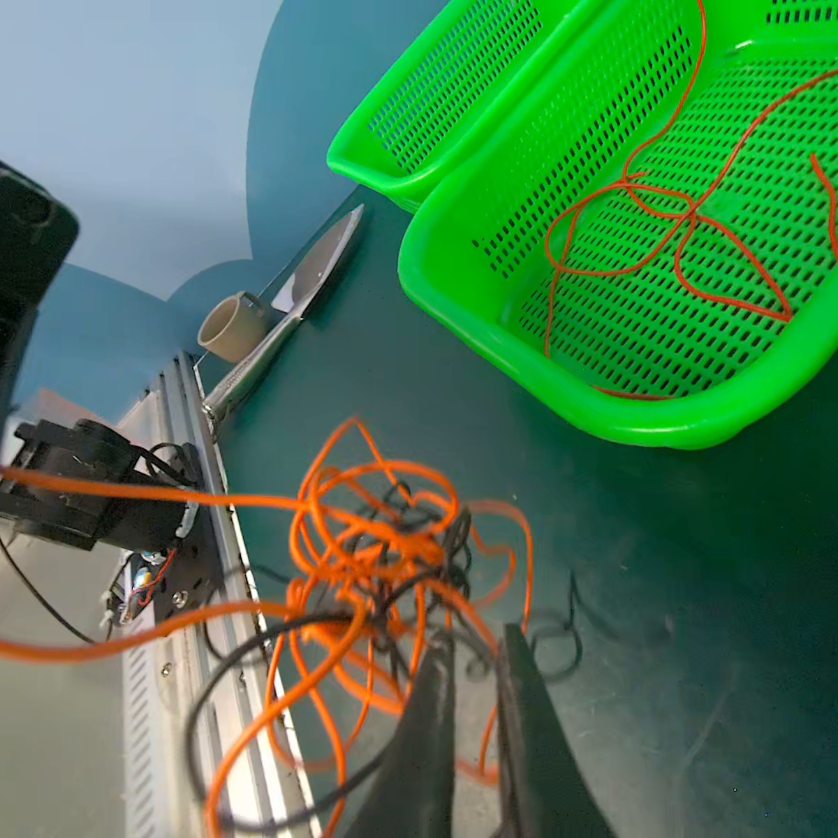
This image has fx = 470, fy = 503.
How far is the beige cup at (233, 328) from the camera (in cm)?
53.0
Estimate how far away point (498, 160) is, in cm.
35.3
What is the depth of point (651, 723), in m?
0.215
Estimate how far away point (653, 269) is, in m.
0.333
